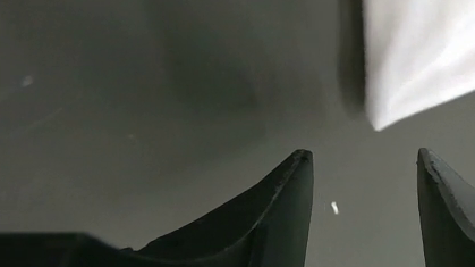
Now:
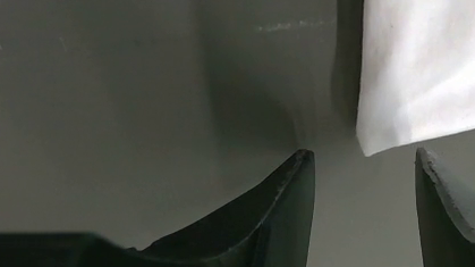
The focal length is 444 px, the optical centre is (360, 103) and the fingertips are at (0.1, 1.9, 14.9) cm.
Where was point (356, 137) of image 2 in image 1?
[365, 114]
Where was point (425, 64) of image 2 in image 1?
[423, 44]
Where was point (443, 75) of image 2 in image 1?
[440, 50]
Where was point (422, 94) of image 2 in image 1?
[423, 72]
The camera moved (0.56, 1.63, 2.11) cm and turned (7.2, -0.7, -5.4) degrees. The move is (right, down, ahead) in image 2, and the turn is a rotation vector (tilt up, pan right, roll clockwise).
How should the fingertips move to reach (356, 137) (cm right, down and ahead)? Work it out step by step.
Same point in image 1: (365, 114)
Lens distortion: small
With the camera's turn undone = (365, 114) rotated by (-7.2, 0.7, 5.4) degrees = (367, 171)
Disparity in y = 171 - 137 = 34 px
Pixels from centre = 171 - 103 = 68 px
Depth = (focal length * move down - pixels from centre * move ahead) / disparity = (444 * 1.63 - 68 * 2.11) / 34 = (723.72 - 143.48) / 34 = 580.24 / 34 = 17.1 cm
Right of the camera = (x - centre x) * depth / focal length = (356 - 360) * 17.1 / 444 = -0.2 cm
Down from the camera = (y - centre y) * depth / focal length = (137 - 103) * 17.1 / 444 = 1.3 cm
Offset = (right, down, depth) - fingertips = (-0.2, 1.3, 17.1) - (0.1, 1.9, 14.9) = (-0.3, -0.6, 2.2) cm
Between the fingers? no
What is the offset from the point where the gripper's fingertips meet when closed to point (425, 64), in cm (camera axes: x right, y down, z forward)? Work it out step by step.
Same point in image 1: (423, 44)
Lens distortion: small
With the camera's turn undone = (423, 44) rotated by (-7.2, 0.7, 5.4) degrees = (431, 106)
Disparity in y = 106 - 64 = 42 px
Pixels from centre = 106 - 103 = 3 px
Depth = (focal length * move down - pixels from centre * move ahead) / disparity = (444 * 1.63 - 3 * 2.11) / 42 = (723.72 - 6.33) / 42 = 717.39 / 42 = 17.1 cm
Right of the camera = (x - centre x) * depth / focal length = (425 - 360) * 17.1 / 444 = 2.5 cm
Down from the camera = (y - centre y) * depth / focal length = (64 - 103) * 17.1 / 444 = -1.5 cm
Offset = (right, down, depth) - fingertips = (2.5, -1.5, 17.1) - (0.1, 1.9, 14.9) = (2.4, -3.4, 2.2) cm
Between the fingers? no
